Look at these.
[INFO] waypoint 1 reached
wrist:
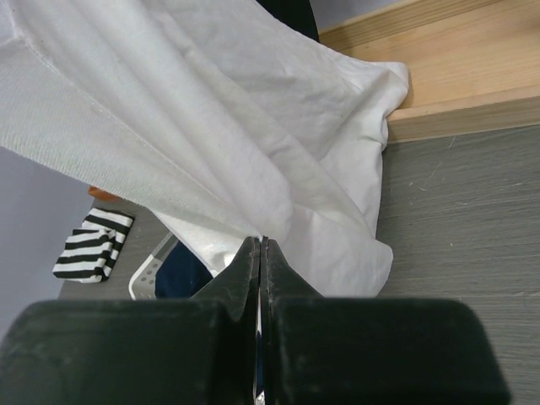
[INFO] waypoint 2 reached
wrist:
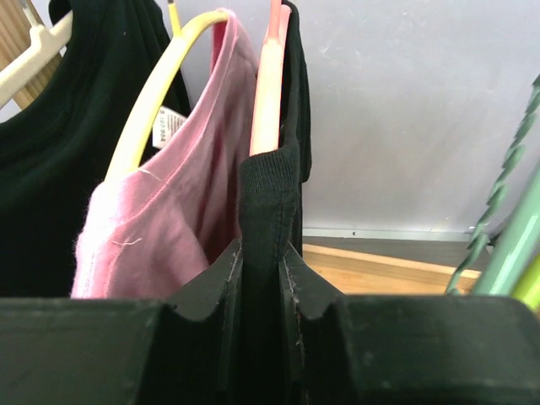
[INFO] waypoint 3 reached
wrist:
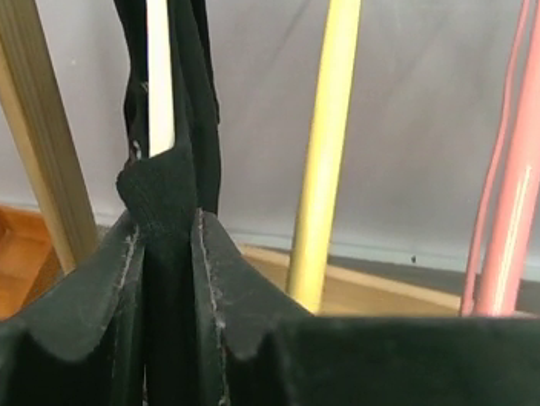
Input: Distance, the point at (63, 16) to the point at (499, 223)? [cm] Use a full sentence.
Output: The point at (63, 16) and the point at (499, 223) sit about 48.5 centimetres from each other.
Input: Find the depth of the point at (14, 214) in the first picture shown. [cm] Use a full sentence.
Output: The depth of the point at (14, 214) in the first picture shown is 77.6 centimetres.
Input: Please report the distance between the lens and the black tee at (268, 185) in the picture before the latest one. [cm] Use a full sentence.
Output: The z-distance from the camera to the black tee at (268, 185) in the picture before the latest one is 12.5 centimetres.
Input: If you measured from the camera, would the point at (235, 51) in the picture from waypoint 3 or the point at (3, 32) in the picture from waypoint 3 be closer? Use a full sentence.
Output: Of the point at (235, 51) in the picture from waypoint 3 and the point at (3, 32) in the picture from waypoint 3, nearest the camera position is the point at (3, 32) in the picture from waypoint 3.
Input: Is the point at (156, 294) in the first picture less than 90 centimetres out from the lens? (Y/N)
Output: Y.
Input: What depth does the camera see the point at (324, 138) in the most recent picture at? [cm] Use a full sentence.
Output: In camera coordinates, the point at (324, 138) in the most recent picture has a depth of 19.6 centimetres.
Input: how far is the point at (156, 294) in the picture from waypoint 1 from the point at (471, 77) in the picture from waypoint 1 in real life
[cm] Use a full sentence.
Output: The 3D distance between the point at (471, 77) in the picture from waypoint 1 and the point at (156, 294) in the picture from waypoint 1 comes to 55.0 centimetres.
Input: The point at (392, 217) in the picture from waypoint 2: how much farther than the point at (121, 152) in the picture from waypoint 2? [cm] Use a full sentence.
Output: Subtracting the depth of the point at (121, 152) in the picture from waypoint 2 from that of the point at (392, 217) in the picture from waypoint 2 gives 53.8 centimetres.
